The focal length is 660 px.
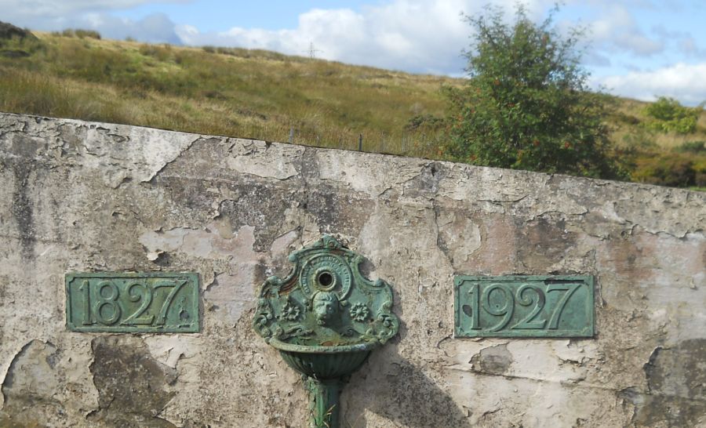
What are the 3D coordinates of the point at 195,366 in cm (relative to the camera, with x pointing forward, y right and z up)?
(418, -100, -97)

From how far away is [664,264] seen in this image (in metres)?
4.12

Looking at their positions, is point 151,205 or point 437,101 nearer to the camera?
point 151,205

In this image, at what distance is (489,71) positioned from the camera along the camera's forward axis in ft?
31.7

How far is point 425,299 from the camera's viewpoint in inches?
164

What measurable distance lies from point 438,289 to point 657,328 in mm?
1408

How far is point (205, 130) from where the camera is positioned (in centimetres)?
730

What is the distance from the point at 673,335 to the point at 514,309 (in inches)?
40.3

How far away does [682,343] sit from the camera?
4168 mm

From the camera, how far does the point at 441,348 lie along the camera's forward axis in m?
4.19

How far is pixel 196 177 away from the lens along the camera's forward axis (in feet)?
13.3

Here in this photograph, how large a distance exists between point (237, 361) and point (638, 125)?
899 inches

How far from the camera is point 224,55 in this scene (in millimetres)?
28188

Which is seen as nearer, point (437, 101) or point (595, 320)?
point (595, 320)

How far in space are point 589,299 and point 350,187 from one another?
166cm

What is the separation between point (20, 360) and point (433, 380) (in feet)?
8.58

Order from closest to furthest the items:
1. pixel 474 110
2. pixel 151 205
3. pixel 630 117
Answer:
pixel 151 205
pixel 474 110
pixel 630 117

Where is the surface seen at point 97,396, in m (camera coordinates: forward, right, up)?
(4.18, -1.62, -1.16)

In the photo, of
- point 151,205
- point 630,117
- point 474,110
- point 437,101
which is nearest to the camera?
point 151,205

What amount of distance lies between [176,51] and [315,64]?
680 cm

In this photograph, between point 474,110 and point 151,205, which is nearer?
point 151,205

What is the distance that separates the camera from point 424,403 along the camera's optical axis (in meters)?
4.24

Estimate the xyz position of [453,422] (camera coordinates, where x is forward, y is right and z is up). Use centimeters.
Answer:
(425, 65, -135)
